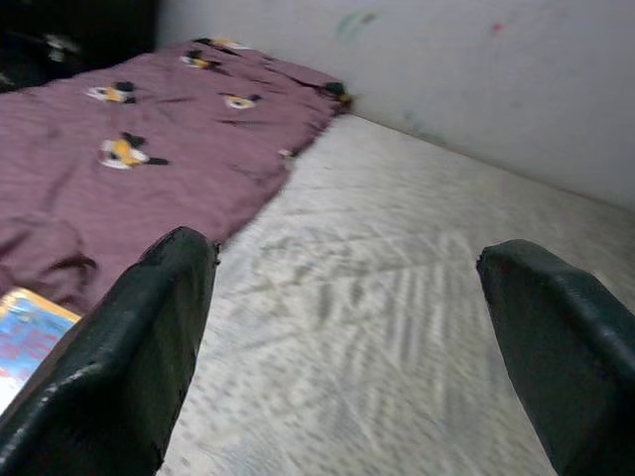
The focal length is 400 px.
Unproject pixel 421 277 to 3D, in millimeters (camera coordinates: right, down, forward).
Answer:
(188, 79, 735)

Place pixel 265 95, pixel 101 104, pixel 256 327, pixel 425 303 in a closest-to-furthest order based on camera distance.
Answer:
pixel 256 327 < pixel 425 303 < pixel 101 104 < pixel 265 95

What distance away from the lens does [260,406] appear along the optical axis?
1.490 ft

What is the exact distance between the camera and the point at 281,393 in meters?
0.473

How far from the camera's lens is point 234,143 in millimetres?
916

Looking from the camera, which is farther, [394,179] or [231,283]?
[394,179]

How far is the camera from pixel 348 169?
1.023 m

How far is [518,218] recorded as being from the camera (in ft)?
3.465

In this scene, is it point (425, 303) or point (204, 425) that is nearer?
point (204, 425)

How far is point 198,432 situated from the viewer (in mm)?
414

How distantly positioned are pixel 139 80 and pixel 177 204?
1.824ft

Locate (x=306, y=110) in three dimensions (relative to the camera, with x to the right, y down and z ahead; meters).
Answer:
(-0.031, -0.354, 1.174)

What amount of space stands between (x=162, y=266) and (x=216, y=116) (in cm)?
100.1

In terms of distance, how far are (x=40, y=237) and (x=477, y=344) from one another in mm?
616

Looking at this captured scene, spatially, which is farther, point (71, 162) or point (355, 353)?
point (71, 162)

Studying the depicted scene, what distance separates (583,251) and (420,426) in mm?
766

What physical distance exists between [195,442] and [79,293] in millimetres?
220

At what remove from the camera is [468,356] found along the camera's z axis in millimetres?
604

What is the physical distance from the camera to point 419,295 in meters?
0.690

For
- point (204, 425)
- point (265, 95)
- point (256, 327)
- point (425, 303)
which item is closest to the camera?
point (204, 425)

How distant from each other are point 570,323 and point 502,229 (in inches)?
39.39

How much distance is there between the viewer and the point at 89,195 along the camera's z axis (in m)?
0.645

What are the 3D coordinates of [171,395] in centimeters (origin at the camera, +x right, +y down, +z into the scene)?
(-2.7, 3.0, 7.5)
